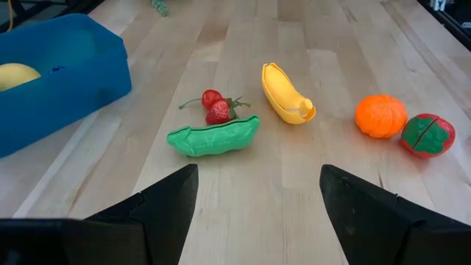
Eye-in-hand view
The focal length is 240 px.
> How far is the green pea pod at (213, 138) from me, looking through this camera, in centimeters?
22.9
> How far is the yellow banana at (286, 103) from me, looking through this camera, in centimeters?
25.9
> How far is the tomato at (426, 135) from me, looking through this camera, in centimeters?
23.0
> What does the yellow banana at (286, 103) measure across, in centimeters?
3.2
